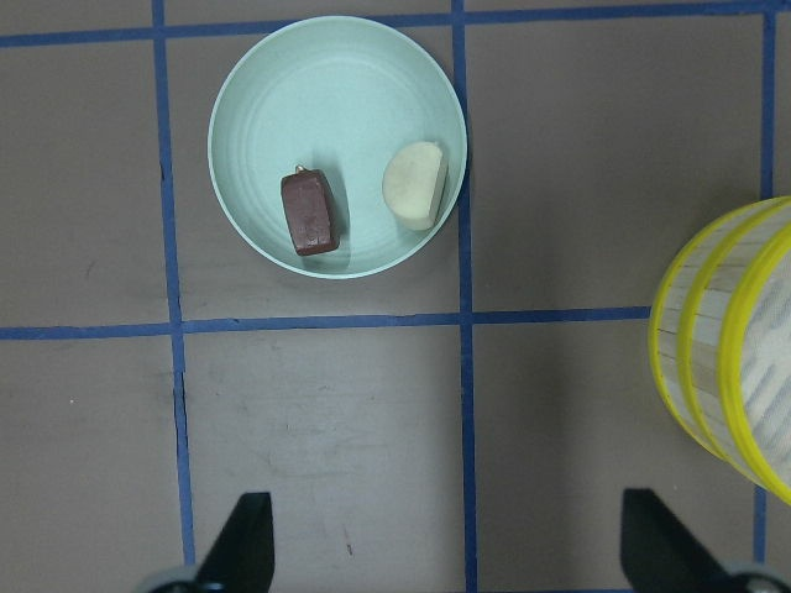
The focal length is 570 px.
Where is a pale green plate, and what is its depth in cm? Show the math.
Pixel: (336, 92)
Opposite edges: (279, 31), (395, 263)
Apparent size = √((395 - 279)² + (263 - 31)²) = 259 px
Real size ≈ 19.9 cm
Depth = focal length · real size / apparent size = 570 · 19.9 / 259 = 43.8 cm
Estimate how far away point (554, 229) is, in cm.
46.4
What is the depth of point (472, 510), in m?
0.48
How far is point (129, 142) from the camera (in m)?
0.47
